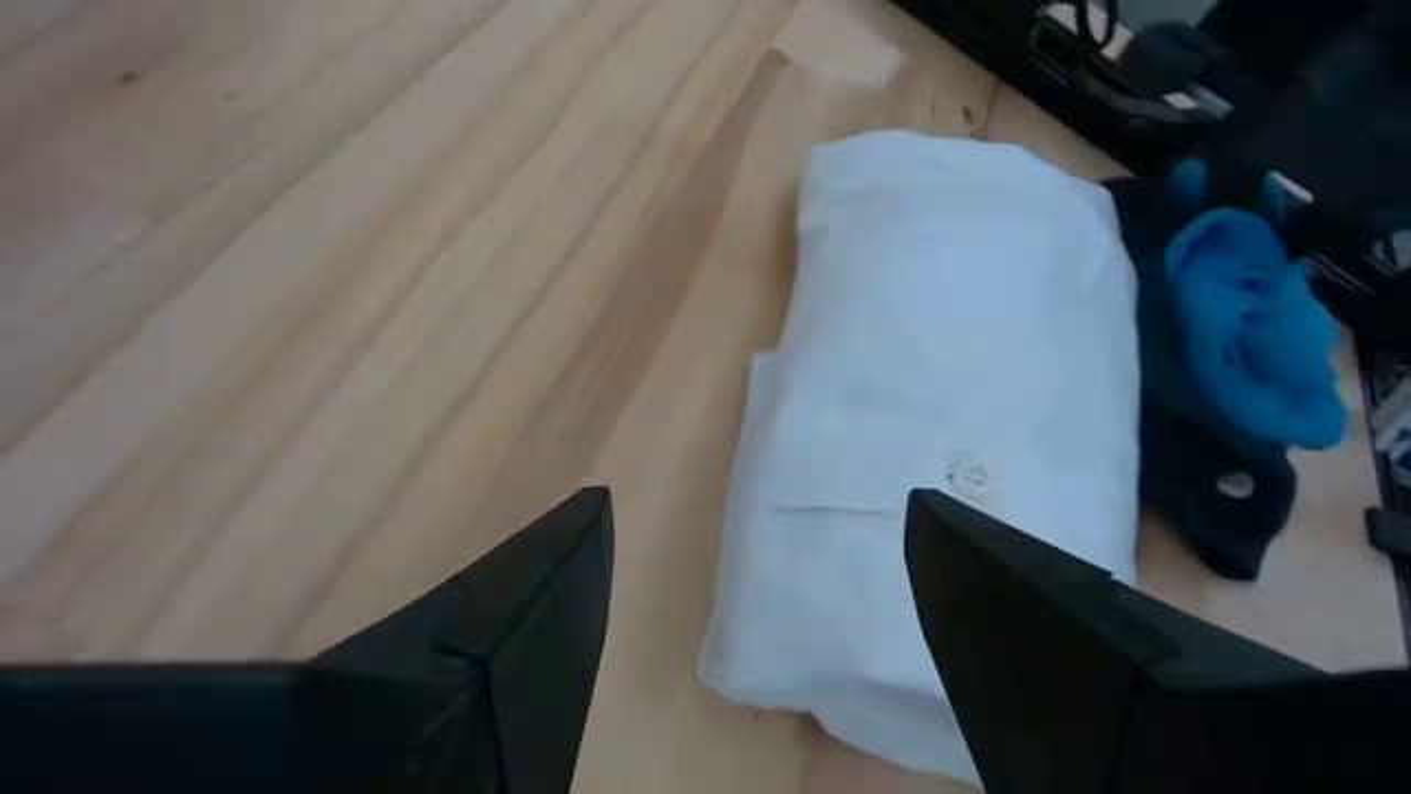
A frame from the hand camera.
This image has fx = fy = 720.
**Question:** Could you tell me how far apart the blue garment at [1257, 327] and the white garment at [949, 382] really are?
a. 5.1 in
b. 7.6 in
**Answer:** b

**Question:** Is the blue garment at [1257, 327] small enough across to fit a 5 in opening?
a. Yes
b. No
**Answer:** a

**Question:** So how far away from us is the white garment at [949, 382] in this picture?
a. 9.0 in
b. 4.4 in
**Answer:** a

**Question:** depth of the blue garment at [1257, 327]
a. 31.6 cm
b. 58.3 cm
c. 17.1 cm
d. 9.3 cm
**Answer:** a

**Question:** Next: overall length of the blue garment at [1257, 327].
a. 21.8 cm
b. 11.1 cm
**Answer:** b

